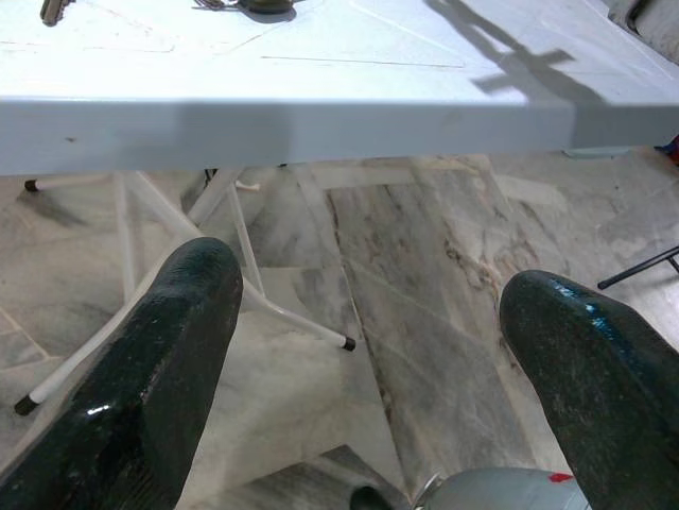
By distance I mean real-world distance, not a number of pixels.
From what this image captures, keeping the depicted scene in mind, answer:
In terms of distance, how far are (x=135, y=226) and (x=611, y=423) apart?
102.5cm

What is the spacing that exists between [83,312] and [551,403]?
0.934 meters

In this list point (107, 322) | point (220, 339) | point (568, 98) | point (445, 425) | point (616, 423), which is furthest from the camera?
point (445, 425)

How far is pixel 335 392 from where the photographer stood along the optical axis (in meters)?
0.892

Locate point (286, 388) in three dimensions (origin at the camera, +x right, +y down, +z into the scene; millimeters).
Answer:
(-117, 264, 870)

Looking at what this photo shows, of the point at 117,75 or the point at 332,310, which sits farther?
the point at 332,310

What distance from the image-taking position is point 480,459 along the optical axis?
90.6 cm

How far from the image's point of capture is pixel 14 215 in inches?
35.27

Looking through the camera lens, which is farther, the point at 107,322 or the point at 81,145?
the point at 107,322

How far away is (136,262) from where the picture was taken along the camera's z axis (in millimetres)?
906

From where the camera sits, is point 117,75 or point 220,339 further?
point 117,75

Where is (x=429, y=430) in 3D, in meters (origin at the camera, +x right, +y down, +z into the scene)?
(0.177, 0.364, 0.907)

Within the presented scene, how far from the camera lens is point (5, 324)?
0.792 metres

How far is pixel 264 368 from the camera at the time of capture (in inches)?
34.52

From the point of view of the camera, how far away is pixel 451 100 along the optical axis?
250mm

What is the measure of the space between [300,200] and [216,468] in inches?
25.70

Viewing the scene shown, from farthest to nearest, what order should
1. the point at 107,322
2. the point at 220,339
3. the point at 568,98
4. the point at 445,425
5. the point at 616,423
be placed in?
the point at 445,425 > the point at 107,322 > the point at 568,98 > the point at 220,339 > the point at 616,423

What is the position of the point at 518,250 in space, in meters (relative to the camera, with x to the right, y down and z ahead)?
(0.513, -0.021, 1.280)

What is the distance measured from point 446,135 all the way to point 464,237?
1.018 m

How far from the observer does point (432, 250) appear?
1.181 m

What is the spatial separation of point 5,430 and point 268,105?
2.625 ft

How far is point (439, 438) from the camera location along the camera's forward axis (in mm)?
905

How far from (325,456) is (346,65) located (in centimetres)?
76.3
